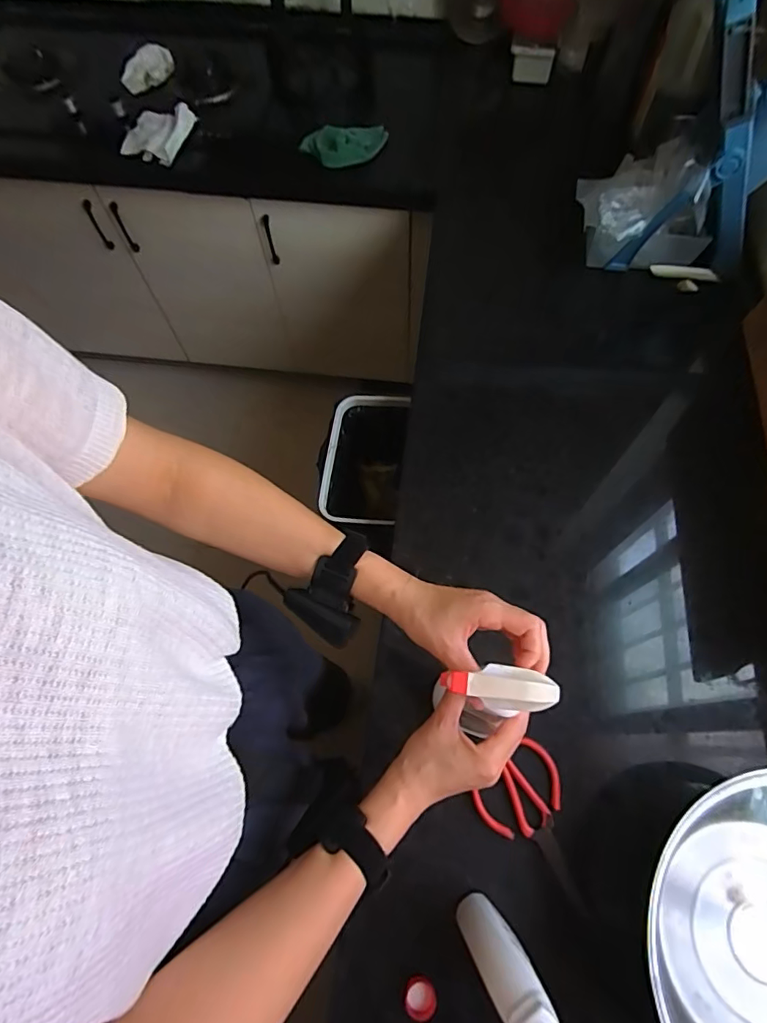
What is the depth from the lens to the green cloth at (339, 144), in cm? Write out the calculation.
Opposite edges: (299, 145), (385, 146)
Actual size across the line of sight ≈ 17.7 cm
Size in pixels = √((385 - 299)² + (146 - 145)²) = 86 px
Focal length ≈ 510 px
Distance = focal length · actual size / size in pixels = 510 · 17.7 / 86 = 105.0 cm
